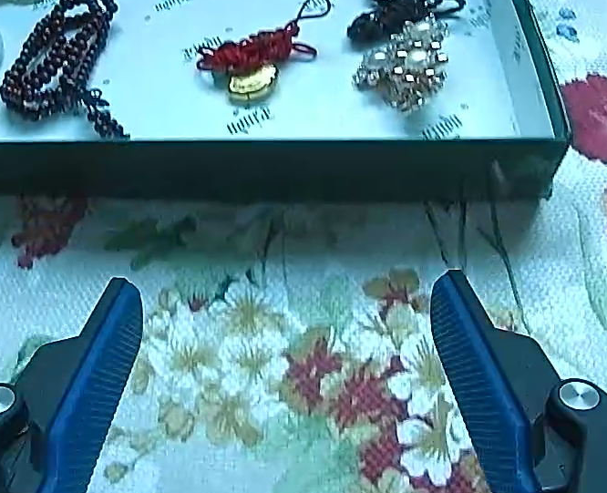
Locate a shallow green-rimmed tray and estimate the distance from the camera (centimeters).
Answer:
[190,167], 17.3 centimeters

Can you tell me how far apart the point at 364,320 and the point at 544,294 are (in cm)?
5.9

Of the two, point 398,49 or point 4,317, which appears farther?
point 398,49

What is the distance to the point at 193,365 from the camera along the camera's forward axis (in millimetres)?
167

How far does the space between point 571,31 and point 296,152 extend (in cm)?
15.9

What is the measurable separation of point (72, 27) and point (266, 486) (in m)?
0.22

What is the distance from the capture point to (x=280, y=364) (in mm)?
165

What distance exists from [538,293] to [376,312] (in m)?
0.05

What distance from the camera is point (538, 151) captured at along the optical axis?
15.8 cm

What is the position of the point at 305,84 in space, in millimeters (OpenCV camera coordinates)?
(1, -64, 216)

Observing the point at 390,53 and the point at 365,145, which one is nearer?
the point at 365,145

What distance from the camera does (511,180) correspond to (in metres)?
0.17

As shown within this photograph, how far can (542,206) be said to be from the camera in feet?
0.60

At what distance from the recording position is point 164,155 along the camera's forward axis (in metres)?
0.17

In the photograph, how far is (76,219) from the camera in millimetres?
194

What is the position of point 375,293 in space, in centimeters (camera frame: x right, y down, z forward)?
(2.2, 1.5, 17.5)

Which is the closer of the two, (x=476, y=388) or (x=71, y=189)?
(x=476, y=388)

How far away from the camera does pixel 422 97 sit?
0.19 m
